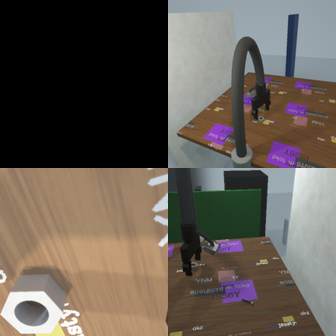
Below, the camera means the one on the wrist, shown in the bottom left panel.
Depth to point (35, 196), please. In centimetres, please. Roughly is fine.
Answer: ~11 centimetres
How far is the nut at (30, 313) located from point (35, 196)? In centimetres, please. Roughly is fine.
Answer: ~7 centimetres
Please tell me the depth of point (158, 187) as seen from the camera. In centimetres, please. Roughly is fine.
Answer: ~11 centimetres
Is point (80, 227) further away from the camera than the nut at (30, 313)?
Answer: No
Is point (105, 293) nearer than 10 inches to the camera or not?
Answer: Yes
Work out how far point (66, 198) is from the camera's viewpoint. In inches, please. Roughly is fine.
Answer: ~4 inches
